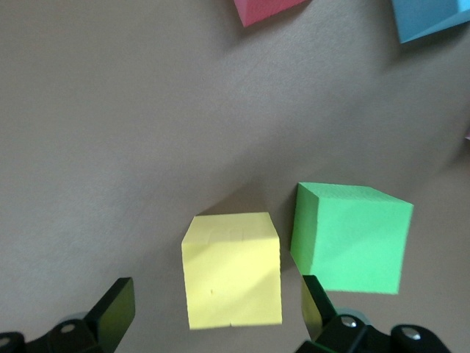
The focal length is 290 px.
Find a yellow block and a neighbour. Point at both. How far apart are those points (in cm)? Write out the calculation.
Yellow block: at (232, 270), depth ≈ 18.2 cm
Neighbour: at (353, 236), depth ≈ 18.0 cm
Offset across the image ≈ 8.0 cm
Depth offset = 18.2 - 18.0 = 0.2 cm
Total distance = √(offset across the image² + depth offset²) = √(8.0² + 0.2²) = 8.0 cm
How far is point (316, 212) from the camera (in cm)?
18.0
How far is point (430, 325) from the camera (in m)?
0.26
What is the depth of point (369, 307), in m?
0.25
